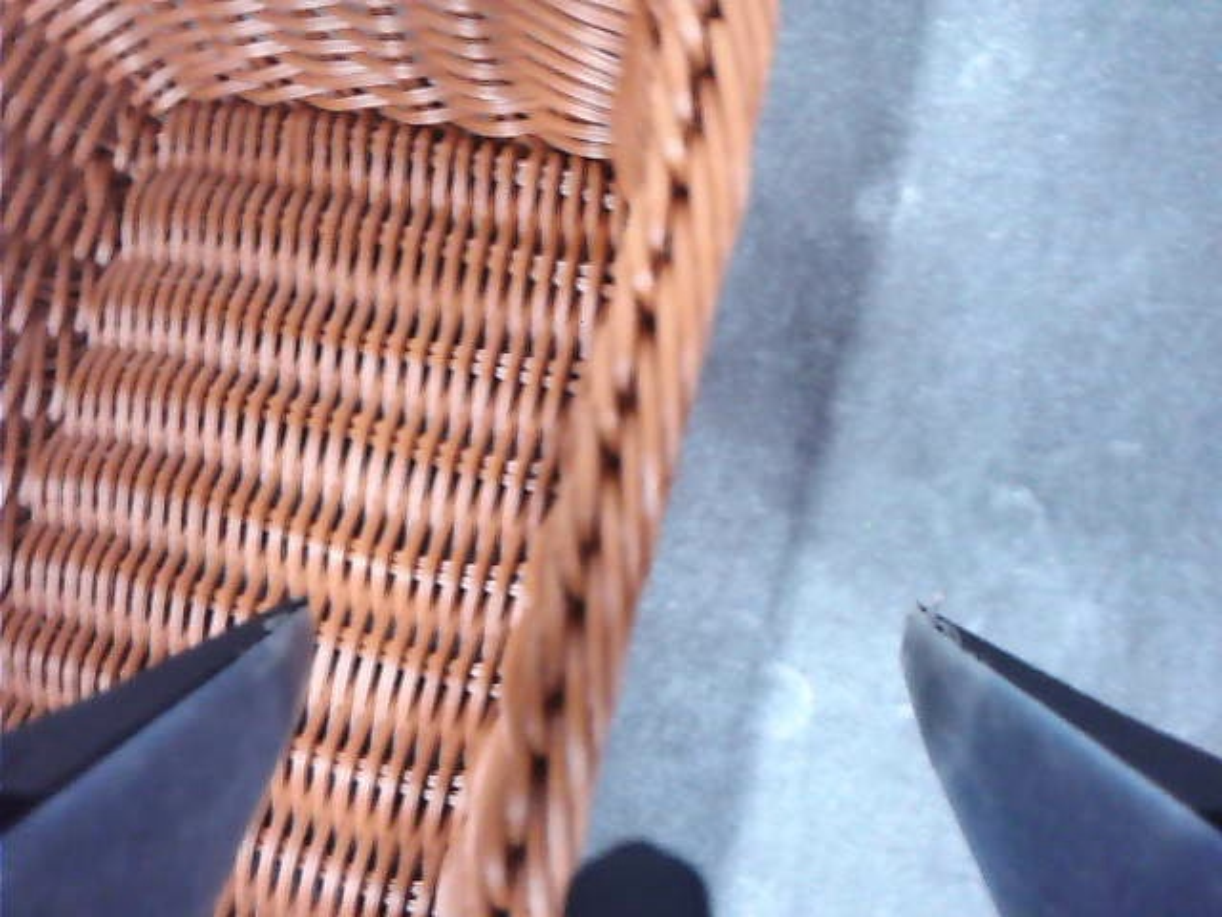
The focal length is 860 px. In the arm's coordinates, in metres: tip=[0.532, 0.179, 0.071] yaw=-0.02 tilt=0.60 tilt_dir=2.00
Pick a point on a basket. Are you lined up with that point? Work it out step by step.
Basket: at (363, 268)
Spot straight below the gripper: (625, 622)
Offset right in the image: about -0.067 m
Offset up in the image: about 0.074 m
Image right, in the arm's axes = (cos(yaw), sin(yaw)) = (cos(-0.02), sin(-0.02)) = (1.000, -0.020)
Image up, in the arm's axes = (-sin(yaw), cos(yaw)) = (0.020, 1.000)
Move = offset right * image right + offset up * image up = -0.067 * (1.000, -0.020) + 0.074 * (0.020, 1.000) = (-0.066, 0.075) m
New position = tip + move = (0.532, 0.179) + (-0.066, 0.075) = (0.466, 0.254) m
Distance to move = sqrt((-0.066)^2 + 0.075^2) = 0.100 m
Lined up (within 0.02 m)? 0.100 >= 0.02, so no
